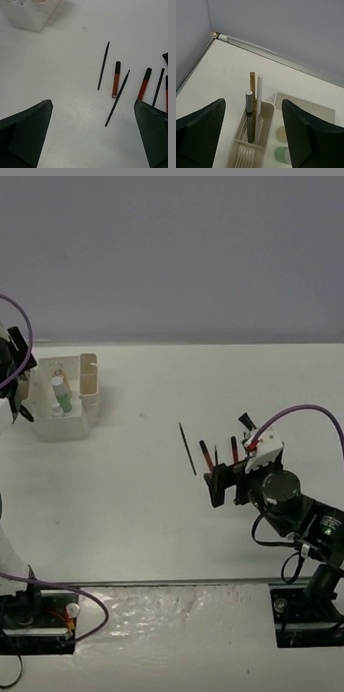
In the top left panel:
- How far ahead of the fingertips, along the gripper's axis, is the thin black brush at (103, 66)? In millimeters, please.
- It's 207 mm.
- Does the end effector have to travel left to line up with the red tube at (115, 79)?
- Nope
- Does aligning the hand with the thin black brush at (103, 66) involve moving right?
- Yep
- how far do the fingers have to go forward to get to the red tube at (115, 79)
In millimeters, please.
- Approx. 158 mm.
